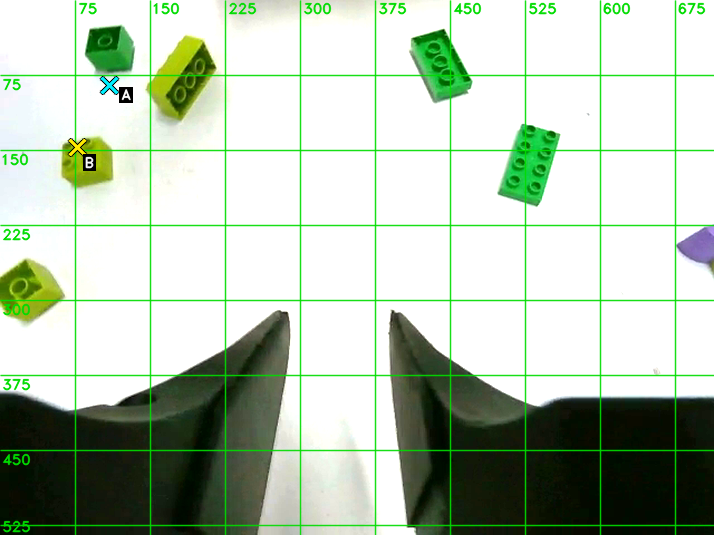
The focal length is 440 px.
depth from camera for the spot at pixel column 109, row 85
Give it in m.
0.399
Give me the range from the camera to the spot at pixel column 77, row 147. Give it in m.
0.355
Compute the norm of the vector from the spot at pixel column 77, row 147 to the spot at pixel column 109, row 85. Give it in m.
0.083
